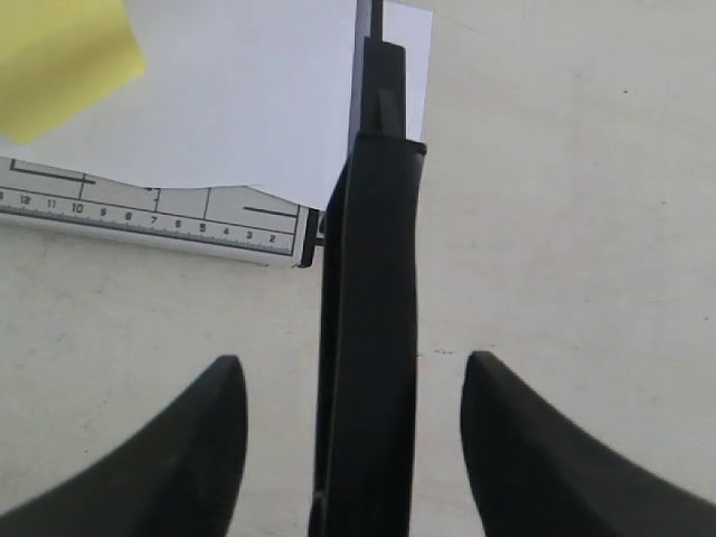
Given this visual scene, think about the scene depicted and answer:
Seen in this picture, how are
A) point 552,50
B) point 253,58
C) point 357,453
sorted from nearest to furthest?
point 357,453
point 253,58
point 552,50

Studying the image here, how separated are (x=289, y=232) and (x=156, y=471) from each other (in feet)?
0.58

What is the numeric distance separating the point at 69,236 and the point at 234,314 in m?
0.09

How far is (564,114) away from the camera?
327mm

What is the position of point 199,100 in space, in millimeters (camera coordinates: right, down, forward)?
(-68, -61, 248)

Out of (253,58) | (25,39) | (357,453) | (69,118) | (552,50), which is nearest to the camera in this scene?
(357,453)

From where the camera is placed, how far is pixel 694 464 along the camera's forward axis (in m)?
0.32

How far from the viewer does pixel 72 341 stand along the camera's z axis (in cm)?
26.0

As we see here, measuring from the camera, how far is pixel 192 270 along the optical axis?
0.27 metres

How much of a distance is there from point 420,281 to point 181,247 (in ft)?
0.41

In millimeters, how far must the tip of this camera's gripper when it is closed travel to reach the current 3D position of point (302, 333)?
164

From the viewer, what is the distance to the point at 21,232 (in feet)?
0.86

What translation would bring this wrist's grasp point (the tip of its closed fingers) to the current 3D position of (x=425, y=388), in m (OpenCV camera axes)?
(0.039, 0.046, 0.173)

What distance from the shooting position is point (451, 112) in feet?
1.03

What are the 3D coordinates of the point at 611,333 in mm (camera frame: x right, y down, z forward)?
(148, 55, 318)

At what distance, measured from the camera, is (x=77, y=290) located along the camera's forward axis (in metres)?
0.26

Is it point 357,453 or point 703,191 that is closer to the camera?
point 357,453

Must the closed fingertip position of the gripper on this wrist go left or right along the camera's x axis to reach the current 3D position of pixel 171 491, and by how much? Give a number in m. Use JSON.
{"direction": "left", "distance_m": 0.024}

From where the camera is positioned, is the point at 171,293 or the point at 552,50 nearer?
the point at 171,293

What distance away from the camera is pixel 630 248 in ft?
1.07

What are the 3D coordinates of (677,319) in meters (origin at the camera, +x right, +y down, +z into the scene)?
(0.190, 0.048, 0.328)

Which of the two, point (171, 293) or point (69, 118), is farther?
point (171, 293)

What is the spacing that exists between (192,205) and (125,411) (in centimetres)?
10.4

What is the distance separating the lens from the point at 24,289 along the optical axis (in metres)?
0.26

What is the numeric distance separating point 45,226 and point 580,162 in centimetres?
28.1

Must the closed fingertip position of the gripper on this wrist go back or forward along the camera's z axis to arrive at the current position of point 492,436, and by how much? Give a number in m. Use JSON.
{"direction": "back", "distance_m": 0.022}

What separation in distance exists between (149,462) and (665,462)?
1.081 ft
